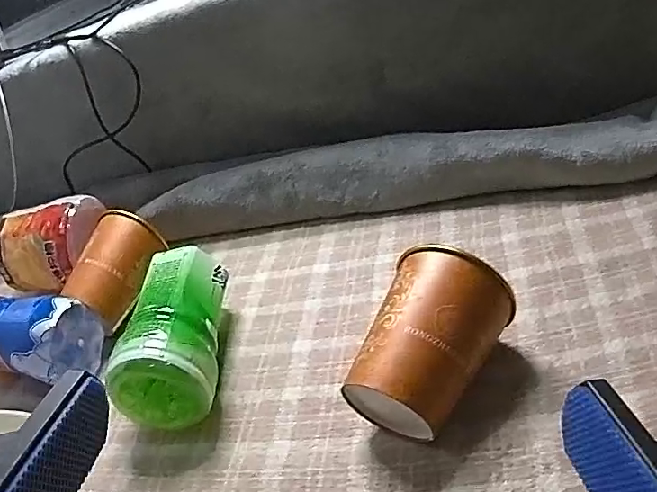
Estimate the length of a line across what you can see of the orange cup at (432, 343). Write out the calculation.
Real size ≈ 5.8 cm
Edge pixels: (376, 318), (481, 365)
Apparent size = √((481 - 376)² + (365 - 318)²) = 115 px
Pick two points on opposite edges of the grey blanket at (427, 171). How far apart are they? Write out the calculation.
Real size ≈ 5.4 cm
Edge pixels: (421, 134), (432, 202)
Apparent size = √((432 - 421)² + (202 - 134)²) = 69 px
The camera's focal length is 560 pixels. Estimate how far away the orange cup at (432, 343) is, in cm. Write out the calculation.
Distance = focal length × real size / apparent size = 560 × 5.8 / 115 = 28.2 cm
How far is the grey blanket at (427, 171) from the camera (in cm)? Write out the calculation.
Distance = focal length × real size / apparent size = 560 × 5.4 / 69 = 43.8 cm
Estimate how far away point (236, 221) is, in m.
0.476
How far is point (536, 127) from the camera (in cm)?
44.4
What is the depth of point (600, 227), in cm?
36.0
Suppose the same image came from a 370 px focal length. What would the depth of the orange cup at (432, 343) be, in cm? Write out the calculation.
Distance = focal length × real size / apparent size = 370 × 5.8 / 115 = 18.7 cm
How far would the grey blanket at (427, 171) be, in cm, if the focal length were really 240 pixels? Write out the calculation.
Distance = focal length × real size / apparent size = 240 × 5.4 / 69 = 18.8 cm
